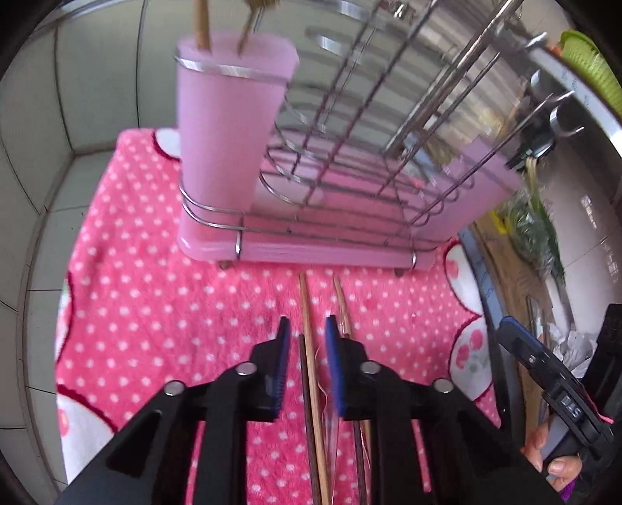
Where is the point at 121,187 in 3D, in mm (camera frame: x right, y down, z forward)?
(-190, -76, 178)

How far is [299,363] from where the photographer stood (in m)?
0.18

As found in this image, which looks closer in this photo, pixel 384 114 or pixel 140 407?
pixel 140 407

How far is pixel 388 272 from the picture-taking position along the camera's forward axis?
0.858 ft

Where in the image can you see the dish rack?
(350, 163)

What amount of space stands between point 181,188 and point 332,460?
0.800 ft

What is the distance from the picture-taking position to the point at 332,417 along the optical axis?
6.69 inches

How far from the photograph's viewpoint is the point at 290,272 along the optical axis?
0.715 feet

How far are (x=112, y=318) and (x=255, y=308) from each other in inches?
4.89

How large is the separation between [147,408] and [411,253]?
247 mm

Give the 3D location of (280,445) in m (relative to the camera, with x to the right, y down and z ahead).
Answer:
(-0.022, 0.142, 0.147)

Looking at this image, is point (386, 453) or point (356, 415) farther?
point (356, 415)

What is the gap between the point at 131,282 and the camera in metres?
0.16

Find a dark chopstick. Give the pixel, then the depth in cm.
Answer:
[304, 373], 17.8 cm

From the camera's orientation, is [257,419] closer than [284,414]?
Yes

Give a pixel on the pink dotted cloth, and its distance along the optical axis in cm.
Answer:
[163,295], 16.7 cm

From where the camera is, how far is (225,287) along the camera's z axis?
191mm

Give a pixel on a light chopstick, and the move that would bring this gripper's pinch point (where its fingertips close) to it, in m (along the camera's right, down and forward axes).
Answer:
[307,323], offset (-0.001, 0.016, 0.069)

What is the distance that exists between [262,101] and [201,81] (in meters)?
0.03

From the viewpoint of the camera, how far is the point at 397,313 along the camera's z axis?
0.24m

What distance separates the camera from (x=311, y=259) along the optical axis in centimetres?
20.0
